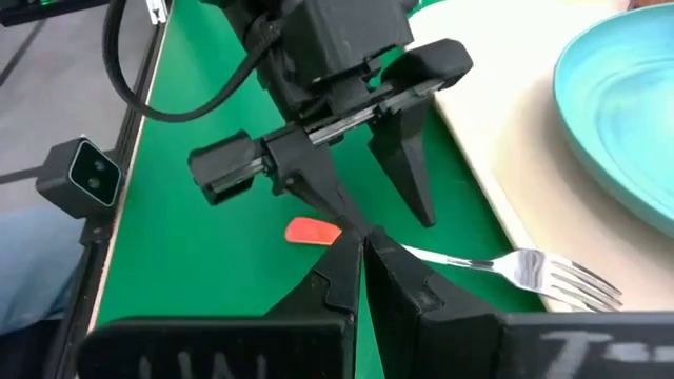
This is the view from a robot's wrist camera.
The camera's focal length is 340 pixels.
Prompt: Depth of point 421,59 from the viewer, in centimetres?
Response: 19 centimetres.

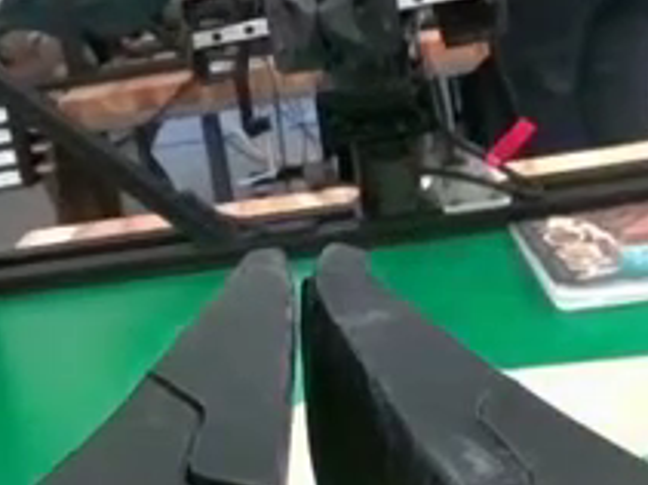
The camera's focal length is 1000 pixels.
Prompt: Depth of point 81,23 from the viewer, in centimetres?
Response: 196 centimetres.

